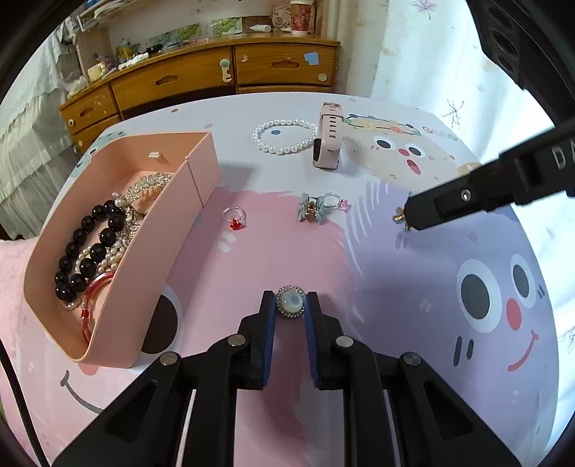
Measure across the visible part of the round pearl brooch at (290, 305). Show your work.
True size ≈ 2.0 cm
Endpoints: (290, 285), (290, 318)
Size in the image = 318 - 285 = 33 px
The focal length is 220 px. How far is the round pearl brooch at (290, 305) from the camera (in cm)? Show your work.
Distance from the camera = focal length · true size / size in the image = 220 · 2.0 / 33 = 13.3 cm
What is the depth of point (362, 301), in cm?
13.1
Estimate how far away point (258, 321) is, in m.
0.093
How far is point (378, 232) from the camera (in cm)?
15.8
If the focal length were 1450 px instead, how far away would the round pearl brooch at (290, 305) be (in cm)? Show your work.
Distance from the camera = focal length · true size / size in the image = 1450 · 2.0 / 33 = 87.9 cm
